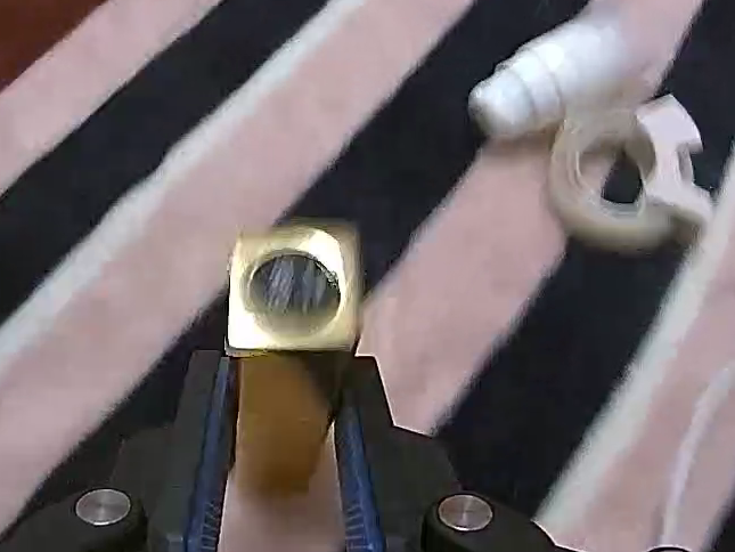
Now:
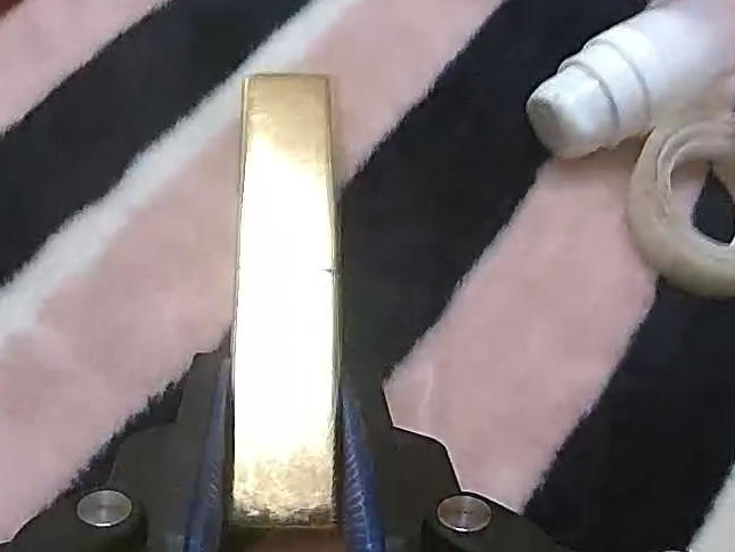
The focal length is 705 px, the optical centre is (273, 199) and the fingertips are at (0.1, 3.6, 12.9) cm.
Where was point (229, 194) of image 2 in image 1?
[239, 177]
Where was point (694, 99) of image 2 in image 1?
[603, 95]
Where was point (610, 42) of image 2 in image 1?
[533, 51]
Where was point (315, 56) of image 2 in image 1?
[306, 69]
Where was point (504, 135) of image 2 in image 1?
[451, 124]
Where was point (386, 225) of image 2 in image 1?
[356, 197]
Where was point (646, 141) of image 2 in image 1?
[559, 130]
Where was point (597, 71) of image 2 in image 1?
[521, 75]
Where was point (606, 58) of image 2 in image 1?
[529, 65]
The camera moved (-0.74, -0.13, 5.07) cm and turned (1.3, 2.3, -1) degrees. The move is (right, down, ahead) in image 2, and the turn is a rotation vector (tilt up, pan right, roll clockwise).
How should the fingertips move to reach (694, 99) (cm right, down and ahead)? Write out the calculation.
Match in image 1: (603, 95)
Lens distortion: too large to triangulate
Depth ≈ 14.0 cm
Right of the camera ≈ 9.7 cm
Down from the camera ≈ -2.3 cm
From the fingertips = (right, down, depth) − fingertips = (9.7, -2.3, 14.0) − (0.1, 3.6, 12.9) = (9.6, -5.9, 1.1) cm
Between the fingers? no
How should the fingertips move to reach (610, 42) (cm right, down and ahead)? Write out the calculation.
Match in image 1: (533, 51)
Lens distortion: too large to triangulate
Depth ≈ 14.1 cm
Right of the camera ≈ 7.5 cm
Down from the camera ≈ -3.5 cm
From the fingertips = (right, down, depth) − fingertips = (7.5, -3.5, 14.1) − (0.1, 3.6, 12.9) = (7.4, -7.1, 1.2) cm
Between the fingers? no
